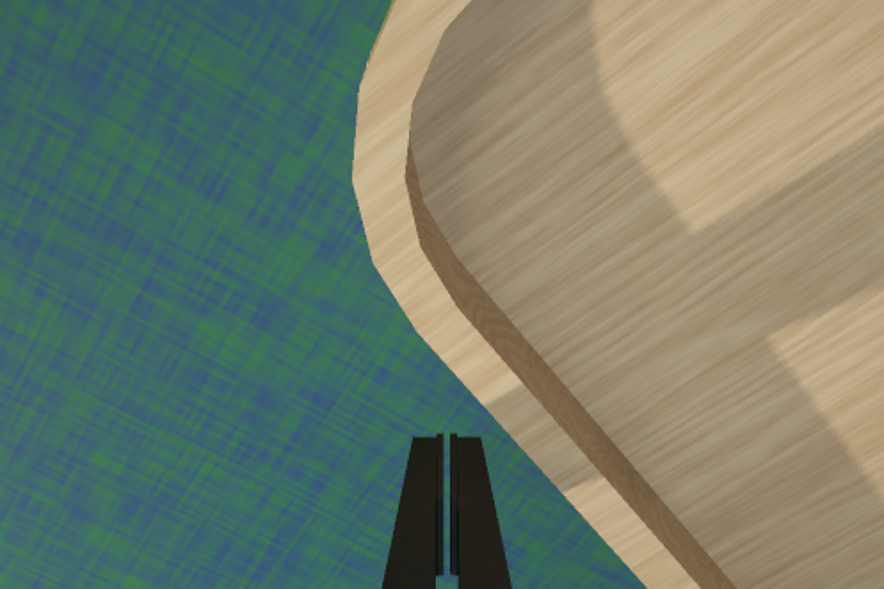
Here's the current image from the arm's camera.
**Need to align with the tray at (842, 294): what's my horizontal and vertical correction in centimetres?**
Just 7.4 centimeters to the right and 2.7 centimeters up.

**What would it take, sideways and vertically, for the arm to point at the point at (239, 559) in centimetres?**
The offset is 4.5 centimeters to the left and 3.6 centimeters down.

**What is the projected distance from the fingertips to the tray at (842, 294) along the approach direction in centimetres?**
Roughly 1.7 centimeters ahead of the tips.

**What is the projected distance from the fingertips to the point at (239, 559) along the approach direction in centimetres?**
Close to 2.0 centimeters.

